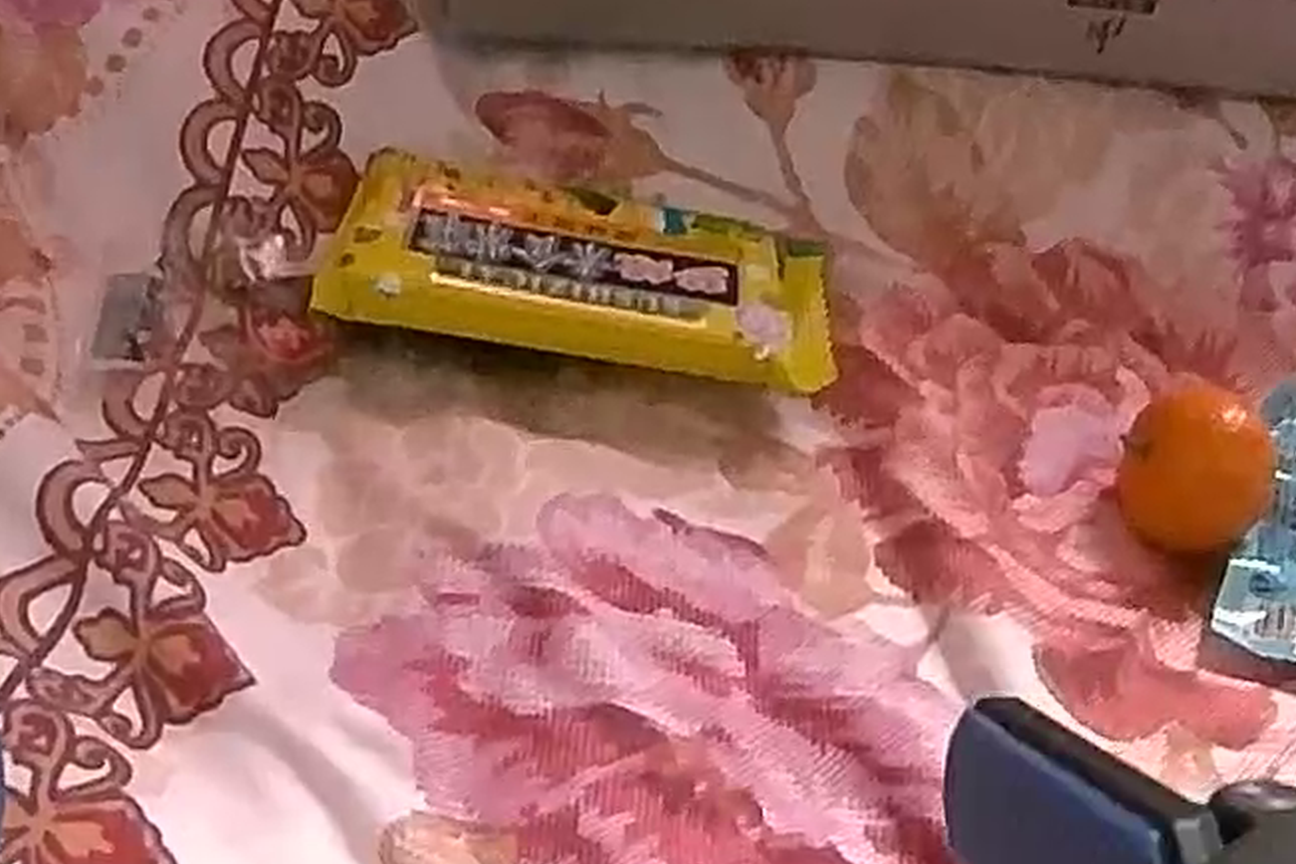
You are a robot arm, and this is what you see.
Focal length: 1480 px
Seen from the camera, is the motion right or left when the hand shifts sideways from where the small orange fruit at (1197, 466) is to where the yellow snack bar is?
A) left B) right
A
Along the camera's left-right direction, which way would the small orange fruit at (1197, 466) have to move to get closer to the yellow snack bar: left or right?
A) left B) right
A
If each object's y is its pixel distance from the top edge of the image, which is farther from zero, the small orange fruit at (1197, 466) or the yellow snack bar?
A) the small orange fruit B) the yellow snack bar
A
